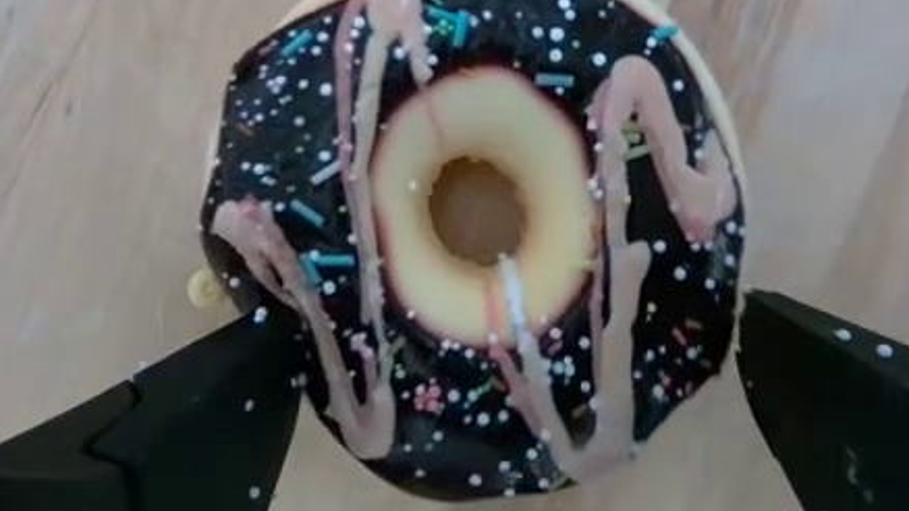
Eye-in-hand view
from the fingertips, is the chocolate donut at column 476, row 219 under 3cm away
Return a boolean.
True
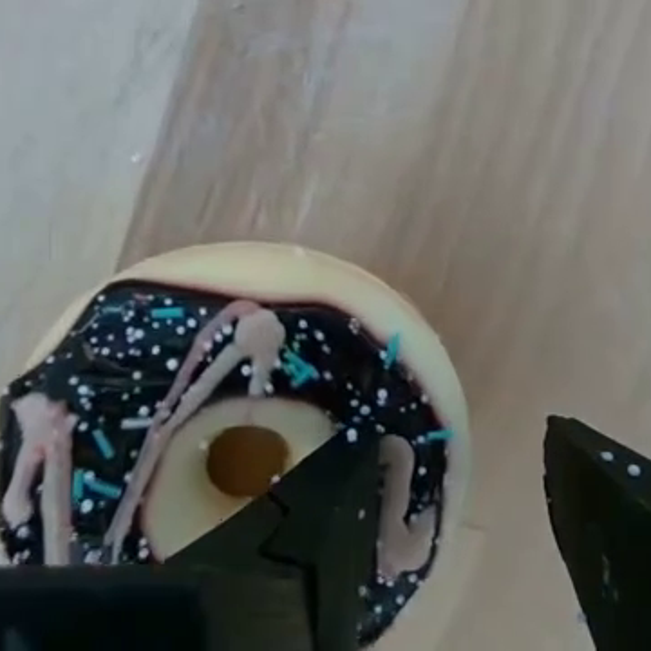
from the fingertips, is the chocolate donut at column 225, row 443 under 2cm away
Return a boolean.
False
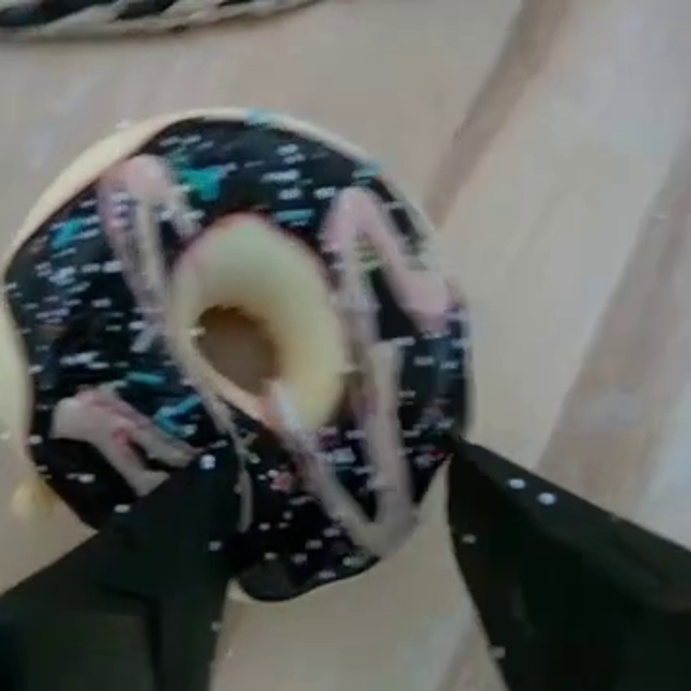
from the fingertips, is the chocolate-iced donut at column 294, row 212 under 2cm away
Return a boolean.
False
